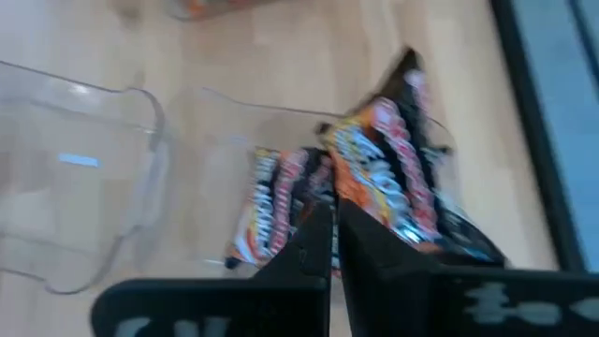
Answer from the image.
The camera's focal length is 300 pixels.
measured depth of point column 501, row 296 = 3.5 cm
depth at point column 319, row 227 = 8.3 cm
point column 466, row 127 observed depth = 38.1 cm
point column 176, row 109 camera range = 35.7 cm
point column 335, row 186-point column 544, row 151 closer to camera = point column 335, row 186
